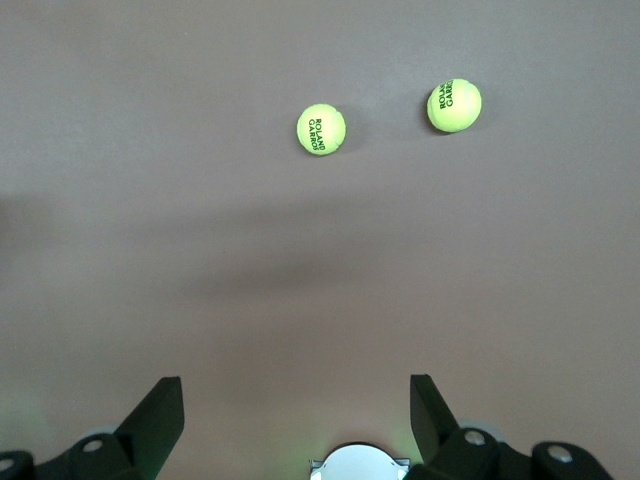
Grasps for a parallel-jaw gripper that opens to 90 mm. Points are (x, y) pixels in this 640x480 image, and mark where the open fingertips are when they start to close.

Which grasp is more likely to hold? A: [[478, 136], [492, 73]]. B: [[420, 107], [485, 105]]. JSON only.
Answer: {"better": "B", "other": "slips"}

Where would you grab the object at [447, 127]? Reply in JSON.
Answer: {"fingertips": [[444, 74], [460, 137]]}

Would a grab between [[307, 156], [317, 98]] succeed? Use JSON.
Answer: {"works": true}

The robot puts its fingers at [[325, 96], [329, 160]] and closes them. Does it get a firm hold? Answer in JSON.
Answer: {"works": true}

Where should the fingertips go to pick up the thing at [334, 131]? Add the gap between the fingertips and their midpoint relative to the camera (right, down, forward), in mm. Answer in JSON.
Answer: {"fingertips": [[314, 160], [328, 97]], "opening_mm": 88, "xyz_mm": [-1, -156, 539]}

